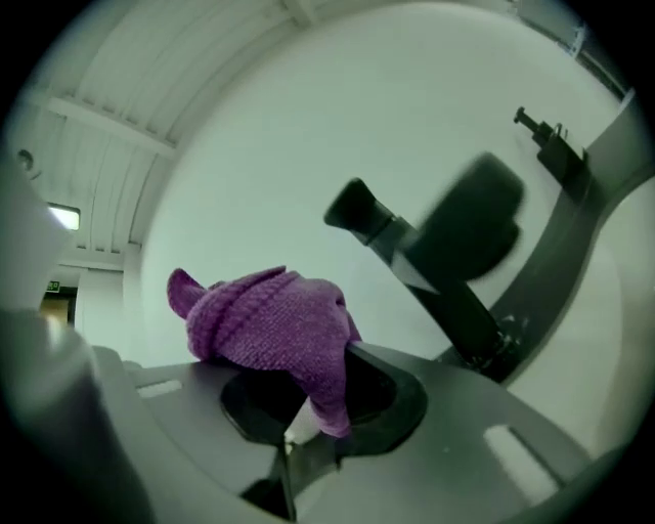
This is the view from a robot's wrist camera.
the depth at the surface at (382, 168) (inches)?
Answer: About 8.3 inches from the camera.
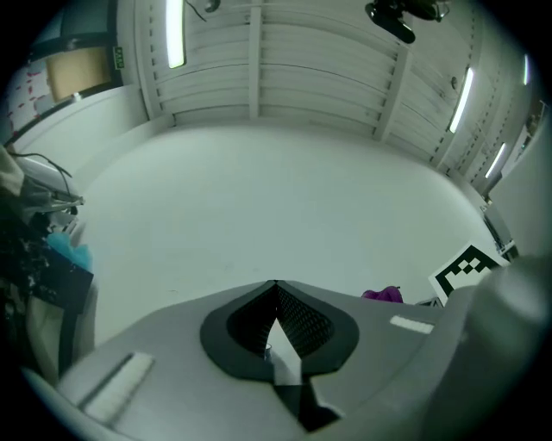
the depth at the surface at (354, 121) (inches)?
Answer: About 60.3 inches from the camera.
